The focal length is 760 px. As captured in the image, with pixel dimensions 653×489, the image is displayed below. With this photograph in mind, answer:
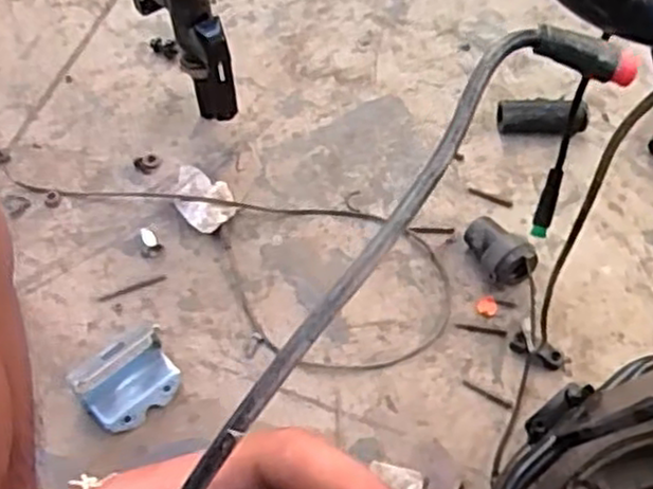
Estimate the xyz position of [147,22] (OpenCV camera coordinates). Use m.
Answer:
(-0.210, -0.260, 0.907)

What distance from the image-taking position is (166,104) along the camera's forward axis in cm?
85.3

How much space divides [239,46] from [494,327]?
1.470 feet

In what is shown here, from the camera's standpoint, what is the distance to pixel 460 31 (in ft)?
3.077

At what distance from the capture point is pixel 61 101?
0.846 metres

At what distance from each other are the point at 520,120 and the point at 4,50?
583 mm

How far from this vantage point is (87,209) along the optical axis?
0.776 meters

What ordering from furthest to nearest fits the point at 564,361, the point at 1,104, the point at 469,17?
the point at 469,17, the point at 1,104, the point at 564,361

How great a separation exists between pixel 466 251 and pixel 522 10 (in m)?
0.383

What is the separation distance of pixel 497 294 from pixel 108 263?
381 millimetres

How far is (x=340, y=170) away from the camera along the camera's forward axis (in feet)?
2.701

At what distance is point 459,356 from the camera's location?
28.02 inches

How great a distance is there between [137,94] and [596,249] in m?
0.524

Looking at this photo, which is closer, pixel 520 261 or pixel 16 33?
pixel 520 261

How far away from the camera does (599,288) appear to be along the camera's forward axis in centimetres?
75.8

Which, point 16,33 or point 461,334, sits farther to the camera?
point 16,33

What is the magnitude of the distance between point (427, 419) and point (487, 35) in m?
0.512

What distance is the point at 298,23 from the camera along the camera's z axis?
3.112 ft

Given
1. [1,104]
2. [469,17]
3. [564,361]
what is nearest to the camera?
[564,361]

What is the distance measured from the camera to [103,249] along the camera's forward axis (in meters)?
0.752

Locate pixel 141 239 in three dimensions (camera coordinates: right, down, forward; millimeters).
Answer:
(-182, -5, 754)

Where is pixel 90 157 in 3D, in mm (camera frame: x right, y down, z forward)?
(-249, -92, 812)

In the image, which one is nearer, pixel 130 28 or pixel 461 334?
pixel 461 334
